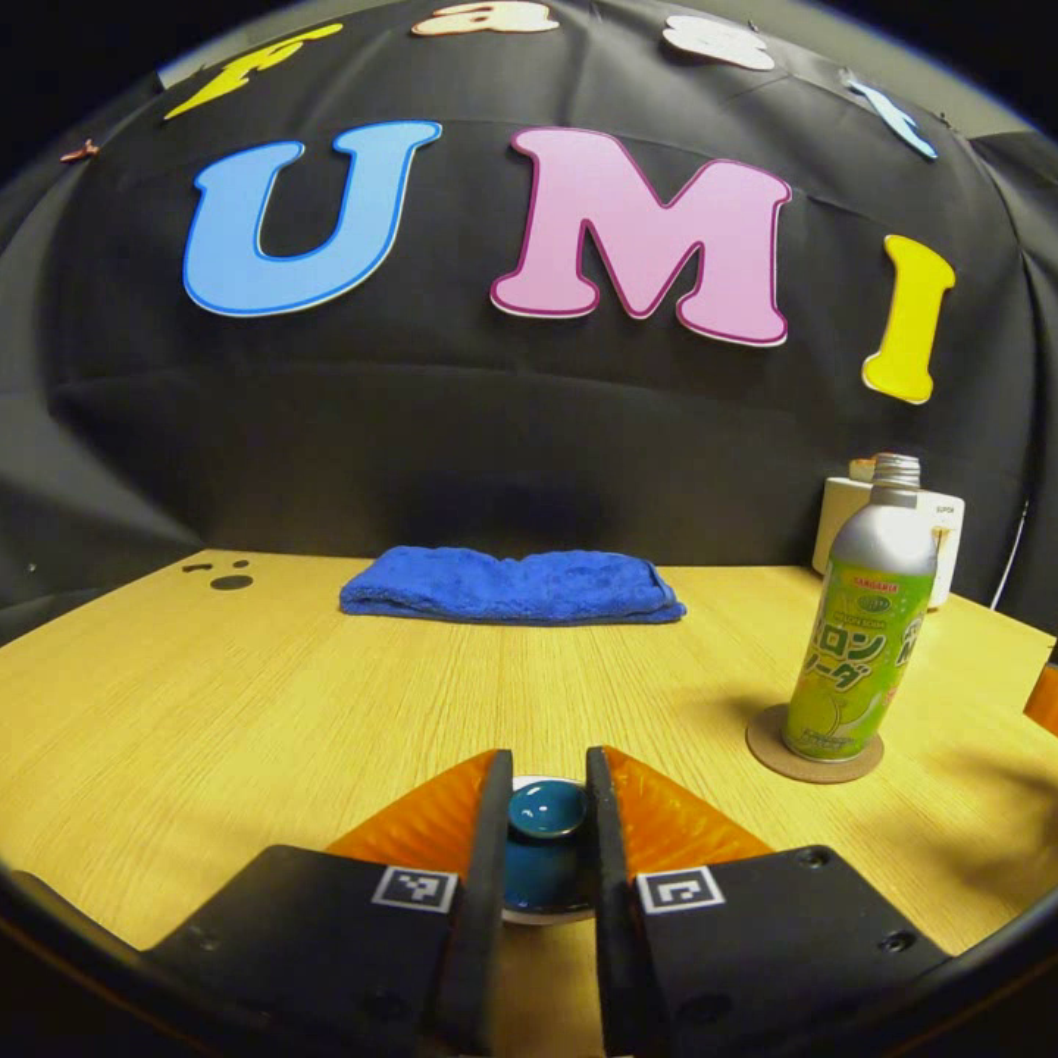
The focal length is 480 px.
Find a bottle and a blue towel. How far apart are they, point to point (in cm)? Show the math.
Bottle: pixel (882, 556), depth: about 18.9 cm
Blue towel: pixel (425, 582), depth: about 48.5 cm
Gap across the image: about 30.0 cm
Depth gap = 48.5 - 18.9 = 29.6 cm
Total distance = sqrt(gap across the image^2 + depth gap^2) = sqrt(30.0^2 + 29.6^2) = 42.1 cm
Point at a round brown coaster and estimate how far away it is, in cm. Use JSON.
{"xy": [770, 751], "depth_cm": 23.5}
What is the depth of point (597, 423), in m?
0.569
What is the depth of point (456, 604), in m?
0.442
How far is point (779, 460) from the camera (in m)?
0.620
